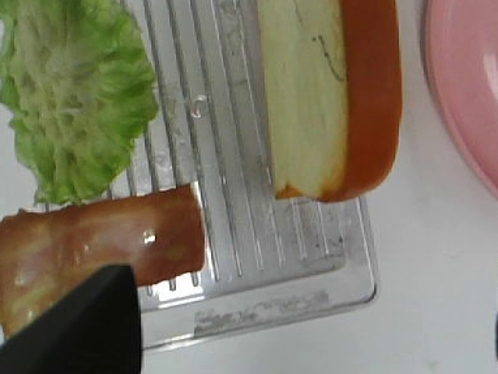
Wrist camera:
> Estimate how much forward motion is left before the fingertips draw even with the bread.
approx. 100 millimetres
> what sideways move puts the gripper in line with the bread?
5 millimetres to the right
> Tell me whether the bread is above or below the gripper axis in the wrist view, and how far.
26 millimetres up
